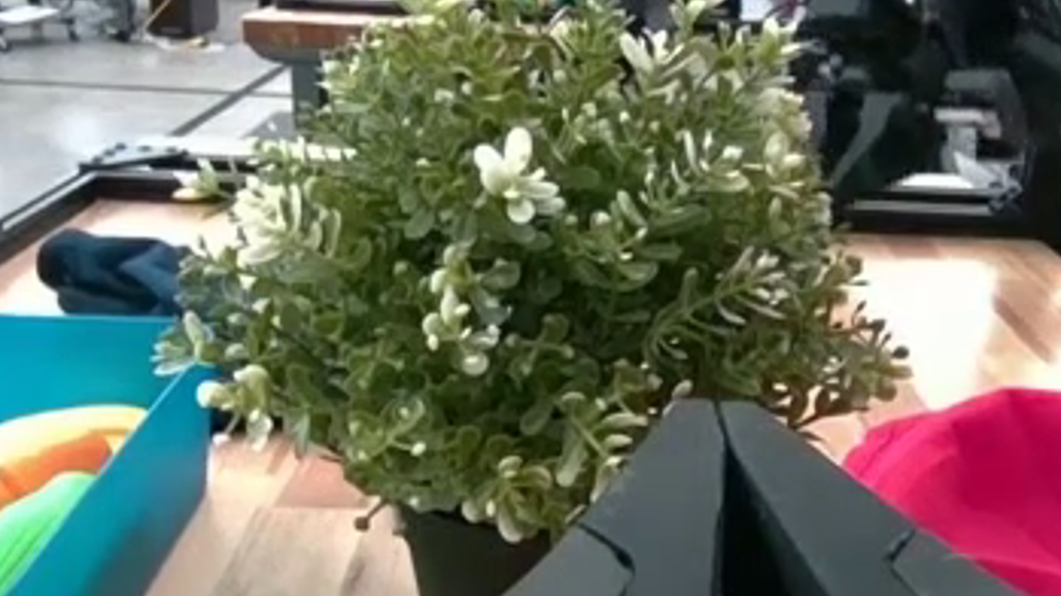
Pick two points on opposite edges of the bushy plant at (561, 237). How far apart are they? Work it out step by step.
Actual span ≈ 15.5 cm
Edge pixels: (231, 418), (804, 104)
Span in pixels = √((804 - 231)² + (418 - 104)²) = 653 px
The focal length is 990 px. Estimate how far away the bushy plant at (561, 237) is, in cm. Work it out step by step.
Distance = focal length · actual span / span in pixels = 990 · 15.5 / 653 = 23.5 cm
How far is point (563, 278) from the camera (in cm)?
22.6
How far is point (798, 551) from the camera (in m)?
0.072
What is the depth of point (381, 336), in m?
0.229
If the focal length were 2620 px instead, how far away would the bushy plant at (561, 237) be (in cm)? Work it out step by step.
Distance = focal length · actual span / span in pixels = 2620 · 15.5 / 653 = 62.2 cm
